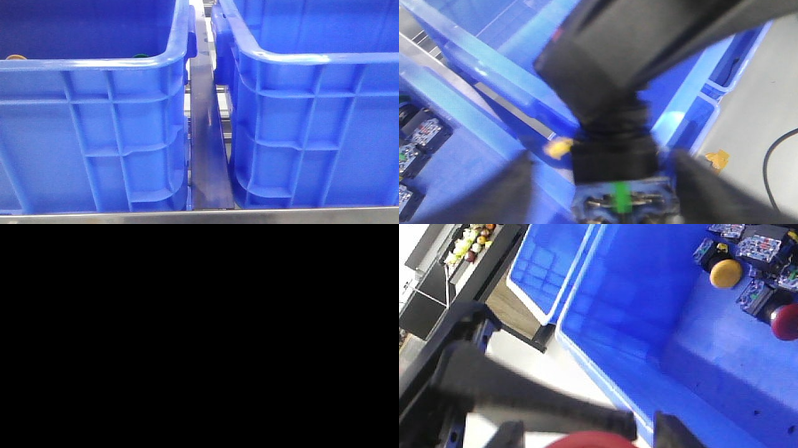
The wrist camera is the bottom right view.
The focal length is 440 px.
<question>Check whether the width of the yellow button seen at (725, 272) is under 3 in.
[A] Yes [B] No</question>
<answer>[A]</answer>
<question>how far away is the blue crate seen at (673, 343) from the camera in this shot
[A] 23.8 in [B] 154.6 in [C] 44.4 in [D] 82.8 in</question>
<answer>[A]</answer>
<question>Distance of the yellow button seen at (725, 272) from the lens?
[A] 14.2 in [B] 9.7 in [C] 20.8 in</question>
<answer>[C]</answer>
